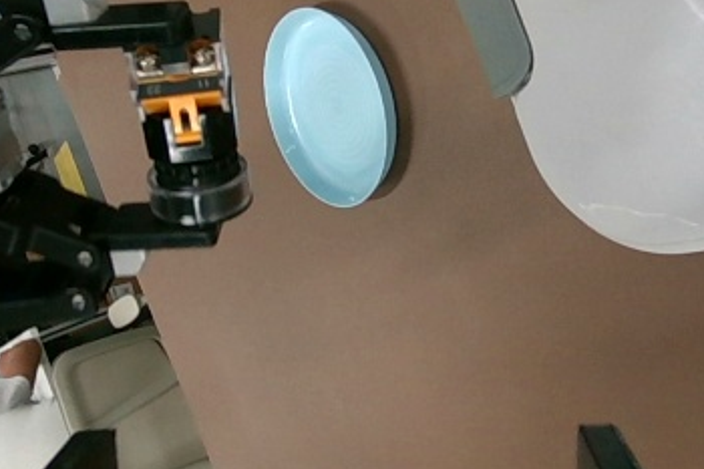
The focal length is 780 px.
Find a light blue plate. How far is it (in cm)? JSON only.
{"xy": [328, 95], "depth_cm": 71.8}
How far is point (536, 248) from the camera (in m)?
0.583
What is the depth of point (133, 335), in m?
1.664
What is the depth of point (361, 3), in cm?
66.2
